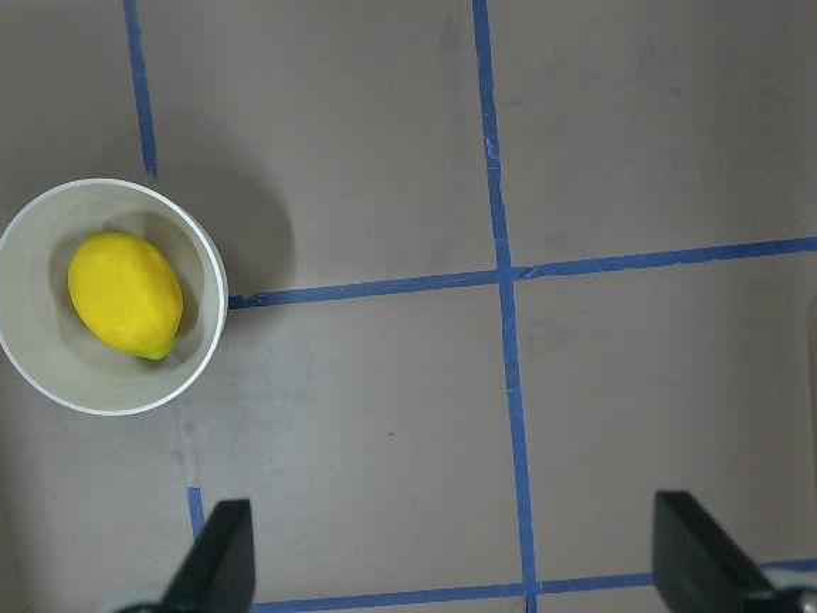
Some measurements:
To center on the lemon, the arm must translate left.
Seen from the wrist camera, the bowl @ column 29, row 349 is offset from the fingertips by 26 centimeters left.
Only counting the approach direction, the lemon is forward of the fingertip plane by 27 centimeters.
